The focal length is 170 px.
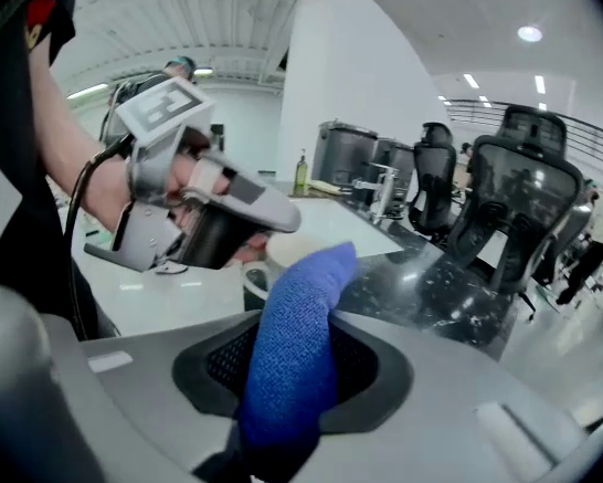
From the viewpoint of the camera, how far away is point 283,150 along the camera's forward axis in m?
1.203

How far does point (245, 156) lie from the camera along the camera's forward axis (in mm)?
3875

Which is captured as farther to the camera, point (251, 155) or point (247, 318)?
point (251, 155)

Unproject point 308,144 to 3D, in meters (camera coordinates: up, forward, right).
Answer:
(0.744, 1.153, 0.058)

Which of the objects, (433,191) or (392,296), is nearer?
(392,296)

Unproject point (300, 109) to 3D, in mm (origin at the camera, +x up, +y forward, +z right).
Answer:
(952, 1002, 0)

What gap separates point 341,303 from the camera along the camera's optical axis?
0.219 meters

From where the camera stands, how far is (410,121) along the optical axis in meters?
1.898

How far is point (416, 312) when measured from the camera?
20.9cm

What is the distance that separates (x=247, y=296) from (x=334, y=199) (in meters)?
0.613

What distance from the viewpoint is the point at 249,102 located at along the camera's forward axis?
3209 millimetres

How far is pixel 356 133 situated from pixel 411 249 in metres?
1.359

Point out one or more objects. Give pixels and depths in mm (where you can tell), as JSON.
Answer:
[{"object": "mug", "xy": [289, 249], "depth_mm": 179}, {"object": "cloth", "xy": [293, 353]}]

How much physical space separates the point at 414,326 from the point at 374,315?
58mm

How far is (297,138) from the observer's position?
1.111 meters

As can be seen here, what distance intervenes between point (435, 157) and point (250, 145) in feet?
13.587

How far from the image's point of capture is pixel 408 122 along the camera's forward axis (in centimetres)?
189.1

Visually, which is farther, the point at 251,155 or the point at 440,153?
the point at 251,155
